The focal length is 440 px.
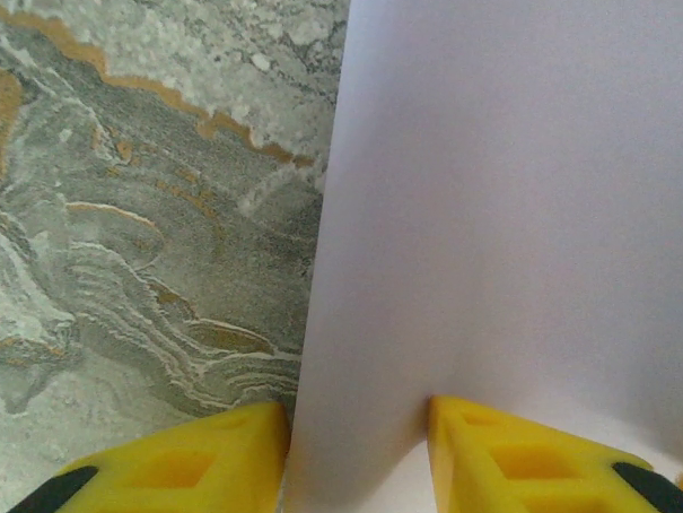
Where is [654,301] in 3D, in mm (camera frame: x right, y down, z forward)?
(64, 9, 89)

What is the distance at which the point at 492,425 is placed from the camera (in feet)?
0.245

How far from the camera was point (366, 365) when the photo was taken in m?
0.085

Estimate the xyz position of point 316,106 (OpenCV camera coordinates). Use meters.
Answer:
(-0.004, -0.025, 0.074)

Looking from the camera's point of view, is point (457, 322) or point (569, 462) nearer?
point (569, 462)

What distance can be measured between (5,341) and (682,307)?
132 millimetres

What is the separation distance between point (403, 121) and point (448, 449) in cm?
5.6

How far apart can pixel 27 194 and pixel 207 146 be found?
30 mm

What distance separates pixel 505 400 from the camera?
9.2 centimetres

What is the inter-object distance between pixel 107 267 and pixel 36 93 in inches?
1.16

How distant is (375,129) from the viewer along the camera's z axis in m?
0.075

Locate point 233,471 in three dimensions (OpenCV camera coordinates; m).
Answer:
(-0.015, 0.030, 0.063)

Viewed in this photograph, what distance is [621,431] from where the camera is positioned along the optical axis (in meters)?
0.098

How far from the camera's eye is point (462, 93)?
7.4cm

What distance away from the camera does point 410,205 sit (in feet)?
0.258

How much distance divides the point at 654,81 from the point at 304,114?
6.2 centimetres

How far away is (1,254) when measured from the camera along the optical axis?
7.5 cm

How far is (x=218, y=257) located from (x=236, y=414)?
0.029 m

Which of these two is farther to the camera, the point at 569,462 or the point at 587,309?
the point at 587,309

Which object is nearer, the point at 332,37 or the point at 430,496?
the point at 332,37

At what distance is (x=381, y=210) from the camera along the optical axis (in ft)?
0.257
